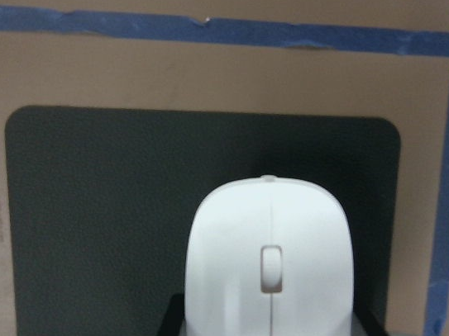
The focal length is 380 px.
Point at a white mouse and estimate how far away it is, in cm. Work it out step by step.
Location: (269, 288)
Edges: (186, 273), (352, 273)
Size in pixels = 352 - 186 = 166 px
True size: about 5.8 cm
Depth = focal length * true size / size in pixels = 380 * 5.8 / 166 = 13.3 cm
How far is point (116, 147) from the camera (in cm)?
16.0
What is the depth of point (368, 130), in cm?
16.2
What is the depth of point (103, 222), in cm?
16.4
